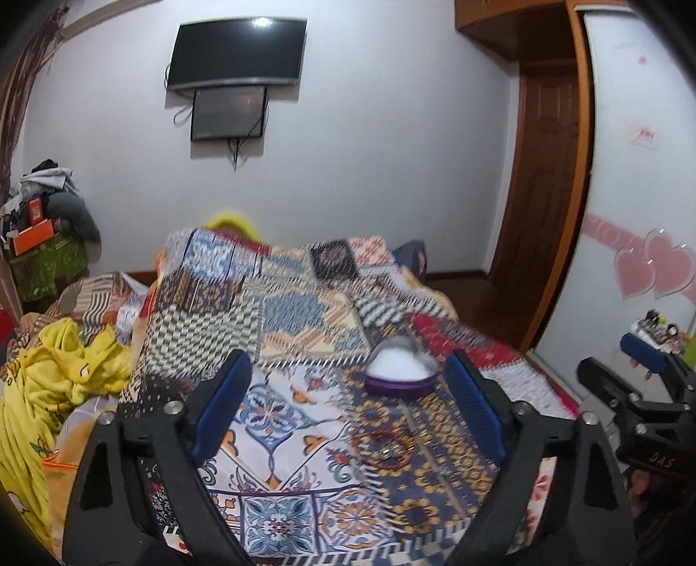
> Between the point at [451, 196] and the wooden door at [548, 174], how far is it?
About 80 cm, straight-line.
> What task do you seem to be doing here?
It may involve handling the beaded-looking loop and the purple-rimmed container, but the photo doesn't make the task clear.
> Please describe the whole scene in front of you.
A bed or similar surface covered with a colorful patchwork cloth fills the middle of a room, with a purple-rimmed container and a beaded-looking loop on it. Yellow fabric and a pile of belongings are on the left, and two dark screens hang on the pale wall behind. On the right are a brown wooden door and a white panel decorated with pink hearts.
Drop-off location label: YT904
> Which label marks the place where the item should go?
YT904
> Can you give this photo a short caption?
Bedroom with a patchwork-covered bed
